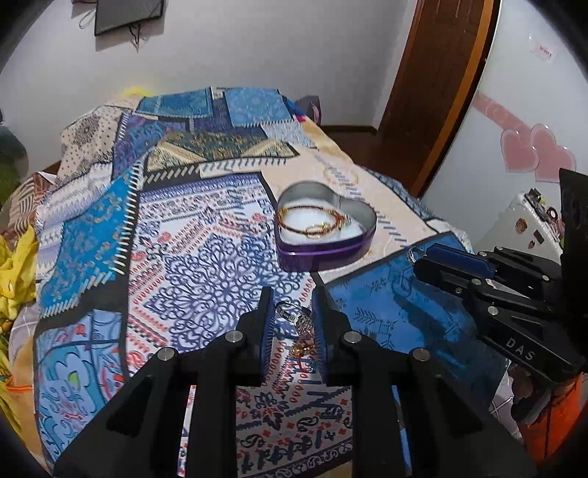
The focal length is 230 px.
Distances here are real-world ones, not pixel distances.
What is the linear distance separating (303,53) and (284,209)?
5.122 ft

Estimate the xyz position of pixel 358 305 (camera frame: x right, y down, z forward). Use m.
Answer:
(0.055, 0.058, 0.183)

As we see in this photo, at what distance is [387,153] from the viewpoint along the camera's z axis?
1865mm

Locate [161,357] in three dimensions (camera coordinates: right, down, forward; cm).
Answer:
(-4.8, 4.4, 6.3)

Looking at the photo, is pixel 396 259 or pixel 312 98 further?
pixel 312 98

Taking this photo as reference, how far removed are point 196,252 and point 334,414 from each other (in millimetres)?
188

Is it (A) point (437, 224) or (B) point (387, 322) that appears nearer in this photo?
(B) point (387, 322)

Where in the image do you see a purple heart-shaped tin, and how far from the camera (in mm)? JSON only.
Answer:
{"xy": [327, 254], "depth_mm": 189}

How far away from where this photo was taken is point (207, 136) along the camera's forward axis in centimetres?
33.7

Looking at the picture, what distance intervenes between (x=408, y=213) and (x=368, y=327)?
0.548 ft

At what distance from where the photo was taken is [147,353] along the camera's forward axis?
0.116m

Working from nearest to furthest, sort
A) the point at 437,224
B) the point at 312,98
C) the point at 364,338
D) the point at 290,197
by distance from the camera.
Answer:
1. the point at 364,338
2. the point at 290,197
3. the point at 437,224
4. the point at 312,98

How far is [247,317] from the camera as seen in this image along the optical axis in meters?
0.094

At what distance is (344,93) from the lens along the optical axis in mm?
1601

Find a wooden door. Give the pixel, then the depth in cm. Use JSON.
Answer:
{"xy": [434, 92], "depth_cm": 127.5}

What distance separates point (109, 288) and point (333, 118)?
6.619ft

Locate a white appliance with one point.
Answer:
[529, 221]

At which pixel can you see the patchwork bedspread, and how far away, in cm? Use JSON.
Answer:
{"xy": [184, 257], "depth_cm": 20.3}

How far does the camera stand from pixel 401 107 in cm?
162.9

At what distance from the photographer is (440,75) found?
3.753 ft

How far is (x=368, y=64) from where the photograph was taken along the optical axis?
142.6cm
